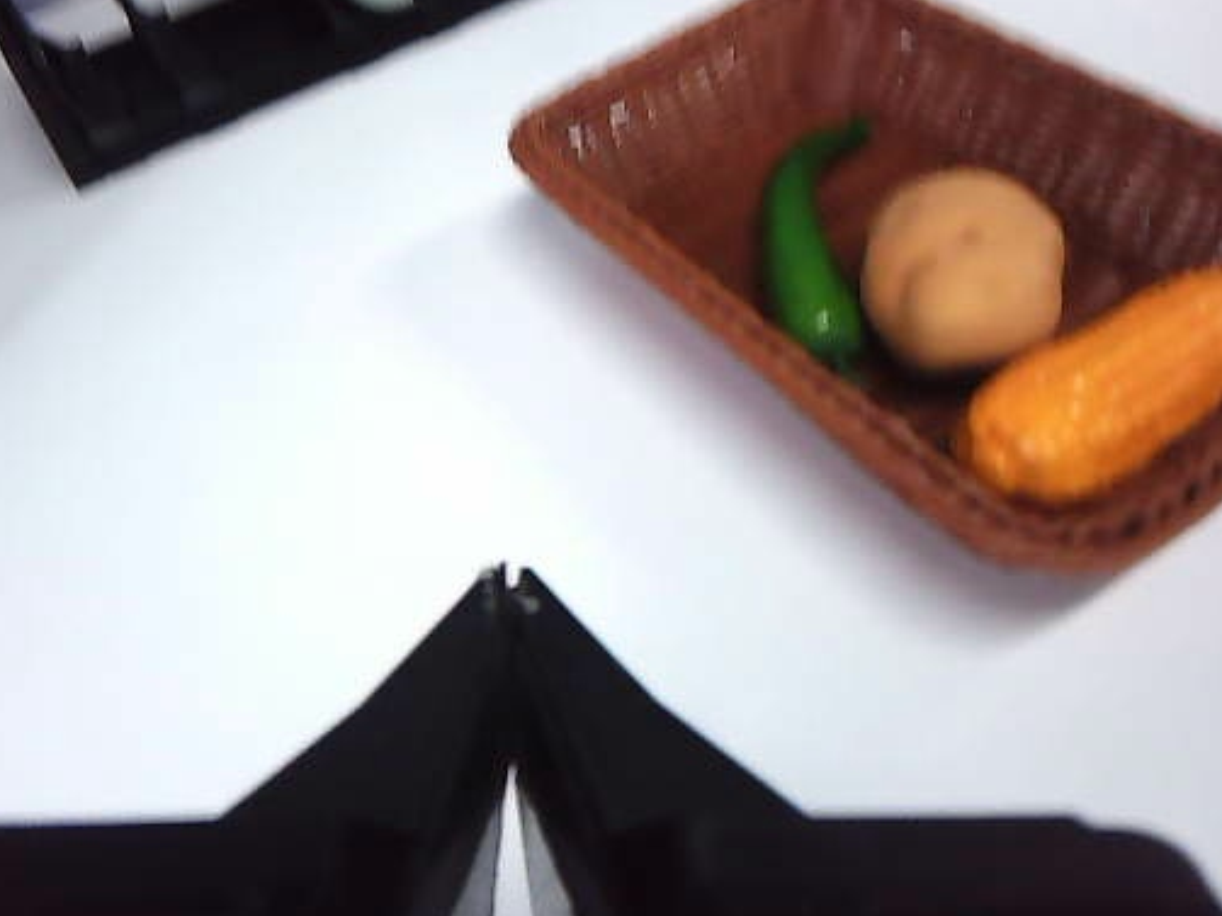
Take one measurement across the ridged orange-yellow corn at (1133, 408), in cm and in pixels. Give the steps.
Real size: about 4.4 cm
Edges: (1089, 327), (1158, 453)
Apparent size = sqrt((1158 - 1089)^2 + (453 - 327)^2) = 144 px
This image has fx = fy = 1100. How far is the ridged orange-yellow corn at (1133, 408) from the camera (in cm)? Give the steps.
Depth = focal length * real size / apparent size = 1100 * 4.4 / 144 = 33.6 cm
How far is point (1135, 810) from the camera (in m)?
0.304
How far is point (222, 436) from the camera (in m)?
0.450
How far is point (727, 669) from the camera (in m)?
0.349
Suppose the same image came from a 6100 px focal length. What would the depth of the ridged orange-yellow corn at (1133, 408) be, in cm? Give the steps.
Depth = focal length * real size / apparent size = 6100 * 4.4 / 144 = 186.4 cm
